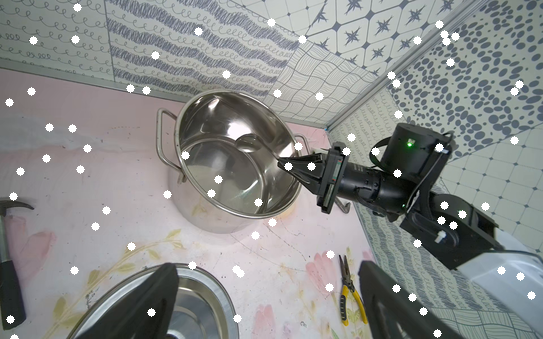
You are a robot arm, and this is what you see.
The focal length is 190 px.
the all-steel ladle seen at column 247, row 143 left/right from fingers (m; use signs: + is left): +0.06
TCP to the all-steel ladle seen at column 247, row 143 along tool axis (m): 0.43
